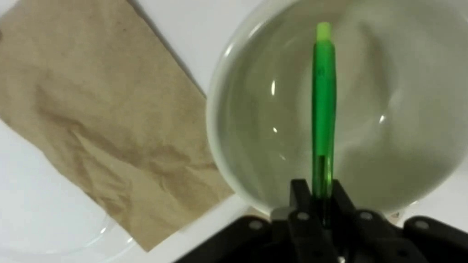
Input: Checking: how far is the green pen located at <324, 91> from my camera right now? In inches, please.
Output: 6 in
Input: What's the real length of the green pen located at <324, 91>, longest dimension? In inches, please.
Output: 3 in
